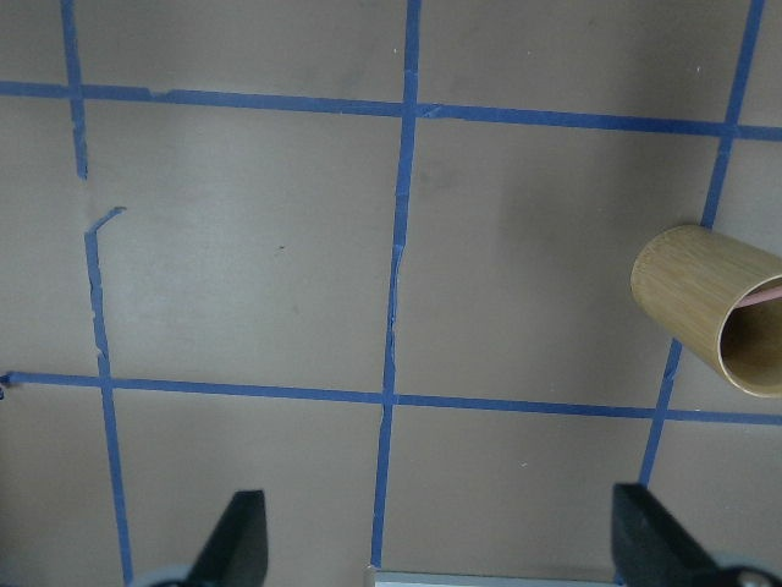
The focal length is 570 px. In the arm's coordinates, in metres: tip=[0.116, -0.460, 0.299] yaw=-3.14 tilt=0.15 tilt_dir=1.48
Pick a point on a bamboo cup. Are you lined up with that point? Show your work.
Bamboo cup: pixel (709, 306)
Where the gripper would land: (413, 267)
Gap right in the image ≈ 0.177 m
Gap up in the image ≈ -0.003 m
Image right, in the arm's axes = (cos(yaw), sin(yaw)) = (cos(-3.14), sin(-3.14)) = (-1.000, -0.002)
Image up, in the arm's axes = (-sin(yaw), cos(yaw)) = (0.002, -1.000)
Move = gap right × image right + gap up × image up = 0.177 × (-1.000, -0.002) + (-0.003) × (0.002, -1.000) = (-0.177, 0.003) m
New position = tip + move = (0.116, -0.460) + (-0.177, 0.003) = (-0.061, -0.457) m
Length of the move = √((-0.177)² + 0.003²) = 0.177 m
Lined up (within 0.02 m)? 0.177 ≥ 0.02, so no
